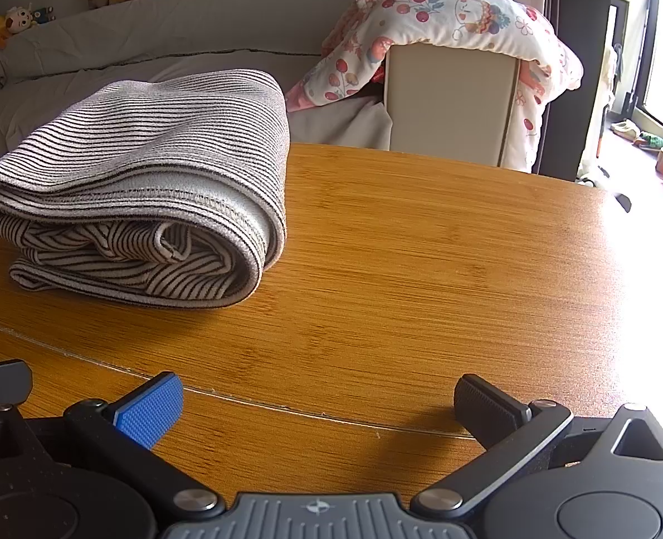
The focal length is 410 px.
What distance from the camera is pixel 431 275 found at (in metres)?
0.216

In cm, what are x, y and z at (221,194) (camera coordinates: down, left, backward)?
(-3.2, 4.6, -16.9)

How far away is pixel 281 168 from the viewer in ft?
0.699

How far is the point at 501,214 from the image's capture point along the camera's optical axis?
0.274 meters

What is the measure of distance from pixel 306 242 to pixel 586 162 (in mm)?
1644

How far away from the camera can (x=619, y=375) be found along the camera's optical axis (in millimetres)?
160

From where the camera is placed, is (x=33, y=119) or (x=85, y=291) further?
(x=33, y=119)

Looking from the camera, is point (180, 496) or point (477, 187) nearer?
point (180, 496)

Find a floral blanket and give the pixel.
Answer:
(452, 22)

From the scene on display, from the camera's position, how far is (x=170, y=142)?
18.8 centimetres

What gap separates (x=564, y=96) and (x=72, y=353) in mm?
1295

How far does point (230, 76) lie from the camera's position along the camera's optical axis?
27.6 centimetres

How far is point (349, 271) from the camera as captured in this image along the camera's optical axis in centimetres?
21.6

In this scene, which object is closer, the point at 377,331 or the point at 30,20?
the point at 377,331

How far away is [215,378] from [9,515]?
0.119 metres

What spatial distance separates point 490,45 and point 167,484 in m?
0.721

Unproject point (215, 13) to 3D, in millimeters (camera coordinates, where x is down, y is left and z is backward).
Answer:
(-929, 407, -1255)

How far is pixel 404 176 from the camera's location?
0.313m
